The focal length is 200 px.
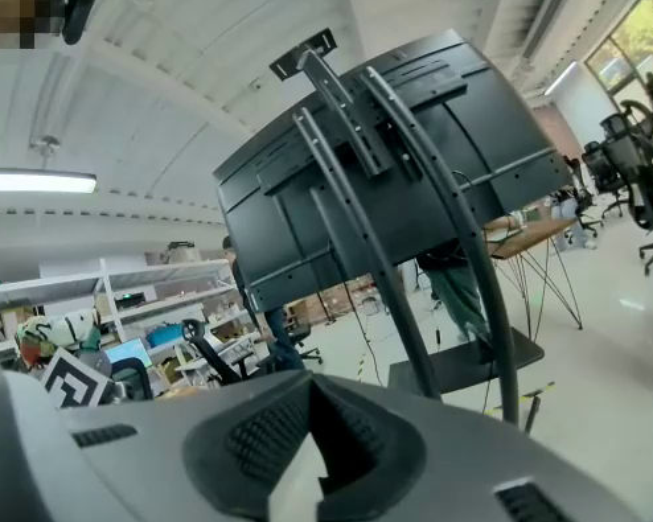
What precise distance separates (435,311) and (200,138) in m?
3.57

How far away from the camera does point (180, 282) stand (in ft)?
9.18

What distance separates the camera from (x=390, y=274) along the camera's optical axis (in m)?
0.44

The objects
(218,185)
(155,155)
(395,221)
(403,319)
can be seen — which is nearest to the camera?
(403,319)

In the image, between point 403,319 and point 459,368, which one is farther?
point 459,368

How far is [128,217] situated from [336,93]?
10.779 ft

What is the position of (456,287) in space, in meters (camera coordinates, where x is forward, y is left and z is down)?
(1.223, -0.877, 0.173)

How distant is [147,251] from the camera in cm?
256.9

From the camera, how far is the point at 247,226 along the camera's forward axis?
28.79 inches

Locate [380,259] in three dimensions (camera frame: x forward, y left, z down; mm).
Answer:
(447, -121, -3)

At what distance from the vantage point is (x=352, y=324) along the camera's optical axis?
346.0 cm

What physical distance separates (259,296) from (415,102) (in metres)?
0.78

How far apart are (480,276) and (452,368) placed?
349mm

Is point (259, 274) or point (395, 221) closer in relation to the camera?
point (395, 221)

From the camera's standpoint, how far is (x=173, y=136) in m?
1.53

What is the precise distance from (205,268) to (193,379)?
1.70 meters

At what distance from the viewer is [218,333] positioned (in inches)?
105.90

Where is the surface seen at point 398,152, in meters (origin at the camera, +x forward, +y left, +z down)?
(0.496, -0.198, -0.294)

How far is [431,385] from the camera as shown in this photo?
1.402 feet

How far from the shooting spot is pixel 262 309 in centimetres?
70.2

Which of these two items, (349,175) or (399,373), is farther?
(399,373)

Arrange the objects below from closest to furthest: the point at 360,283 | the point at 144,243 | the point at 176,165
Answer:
the point at 176,165
the point at 144,243
the point at 360,283

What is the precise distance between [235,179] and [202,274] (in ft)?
9.40
